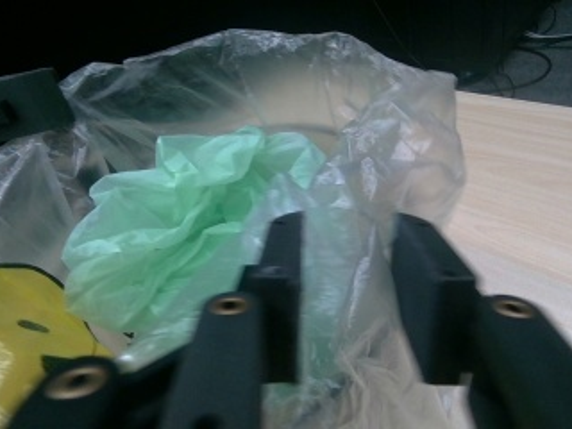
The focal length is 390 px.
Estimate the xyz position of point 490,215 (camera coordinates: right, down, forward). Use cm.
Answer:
(17.1, 0.1, 31.3)

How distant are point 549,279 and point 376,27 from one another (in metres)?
1.397

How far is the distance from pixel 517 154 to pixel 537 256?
0.117 m

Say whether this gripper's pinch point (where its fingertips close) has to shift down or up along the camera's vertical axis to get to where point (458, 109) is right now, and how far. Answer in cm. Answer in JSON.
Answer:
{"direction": "up", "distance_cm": 12.2}

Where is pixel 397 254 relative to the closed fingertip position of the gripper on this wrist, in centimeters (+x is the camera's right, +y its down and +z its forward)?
(1.3, 0.4, -1.6)

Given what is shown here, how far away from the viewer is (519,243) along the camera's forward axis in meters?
0.288

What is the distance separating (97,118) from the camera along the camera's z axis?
0.645 feet

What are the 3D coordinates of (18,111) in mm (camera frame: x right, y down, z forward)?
(-110, -42, 166)

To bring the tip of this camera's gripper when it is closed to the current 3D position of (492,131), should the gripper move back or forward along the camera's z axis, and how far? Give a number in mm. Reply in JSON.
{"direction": "forward", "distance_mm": 268}

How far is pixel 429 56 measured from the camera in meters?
1.489

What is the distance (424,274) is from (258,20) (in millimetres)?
1299

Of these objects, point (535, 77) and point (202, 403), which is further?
point (535, 77)

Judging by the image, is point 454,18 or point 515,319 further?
point 454,18

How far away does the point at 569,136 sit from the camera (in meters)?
0.342

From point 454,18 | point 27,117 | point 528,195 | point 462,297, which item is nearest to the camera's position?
point 462,297

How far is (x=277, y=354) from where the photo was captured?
7.7cm

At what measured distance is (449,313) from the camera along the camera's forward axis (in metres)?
0.072

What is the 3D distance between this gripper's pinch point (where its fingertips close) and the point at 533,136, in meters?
0.340

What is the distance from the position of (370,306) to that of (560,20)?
7.098ft

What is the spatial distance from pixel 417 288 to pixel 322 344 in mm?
29

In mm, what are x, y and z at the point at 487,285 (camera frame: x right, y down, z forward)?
(147, 51, 274)

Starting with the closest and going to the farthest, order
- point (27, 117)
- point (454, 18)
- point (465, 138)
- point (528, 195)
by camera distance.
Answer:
point (27, 117) → point (528, 195) → point (465, 138) → point (454, 18)

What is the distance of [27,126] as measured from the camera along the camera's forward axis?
169 mm

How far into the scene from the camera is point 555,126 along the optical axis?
14.04 inches

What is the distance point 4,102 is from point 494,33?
1.652 metres

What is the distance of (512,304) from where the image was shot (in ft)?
0.223

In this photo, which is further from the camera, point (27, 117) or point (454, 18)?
point (454, 18)
